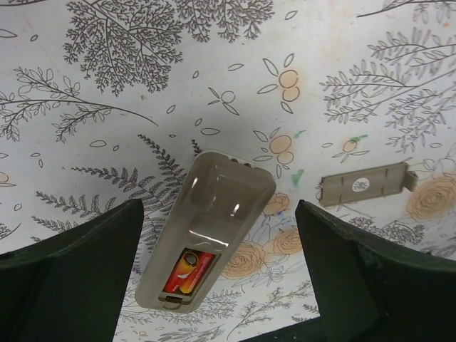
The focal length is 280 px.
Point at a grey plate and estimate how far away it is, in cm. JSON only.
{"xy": [365, 186], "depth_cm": 18.0}
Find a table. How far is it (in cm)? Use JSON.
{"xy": [70, 107], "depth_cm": 13.6}
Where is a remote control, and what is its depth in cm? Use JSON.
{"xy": [206, 239], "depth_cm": 16.5}
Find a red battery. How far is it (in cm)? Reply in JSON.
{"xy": [188, 269], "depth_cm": 17.6}
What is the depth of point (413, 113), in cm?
15.8
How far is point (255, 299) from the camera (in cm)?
23.9
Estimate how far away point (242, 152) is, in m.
0.159
